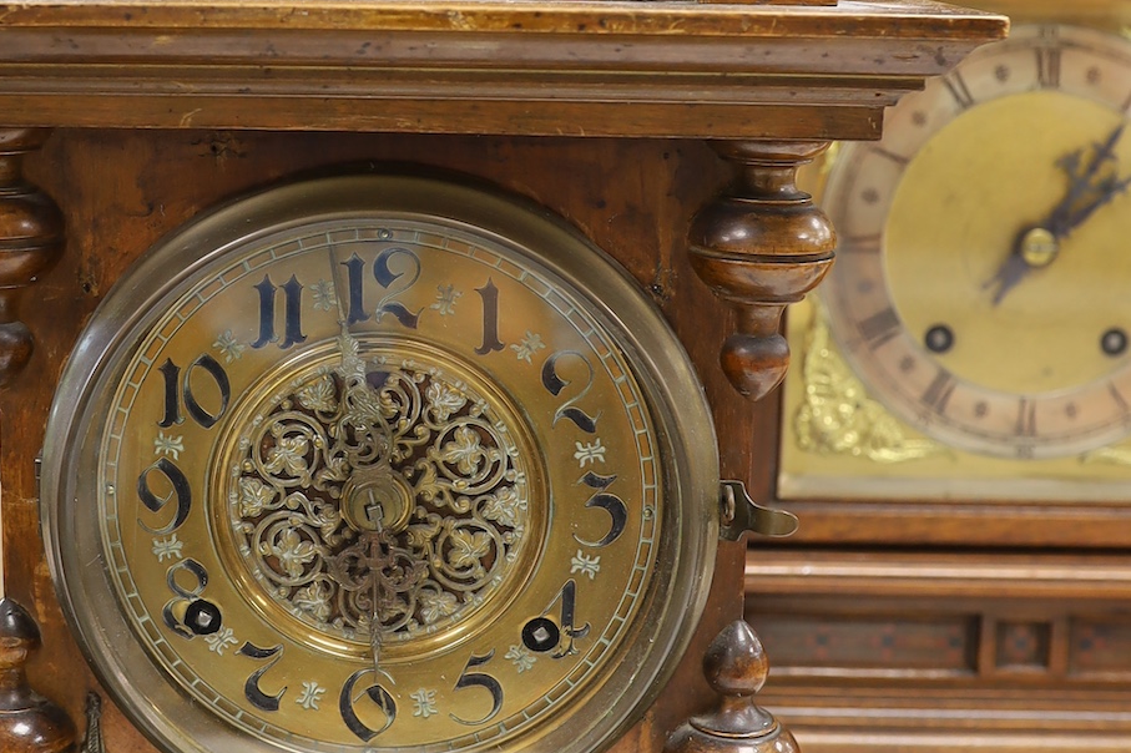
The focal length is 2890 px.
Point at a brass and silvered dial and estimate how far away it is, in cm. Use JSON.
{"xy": [380, 499], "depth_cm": 71.9}
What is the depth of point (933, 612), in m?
0.883
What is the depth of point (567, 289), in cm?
71.6
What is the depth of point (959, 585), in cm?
87.4
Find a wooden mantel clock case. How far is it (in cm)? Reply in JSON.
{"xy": [383, 450], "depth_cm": 72.1}
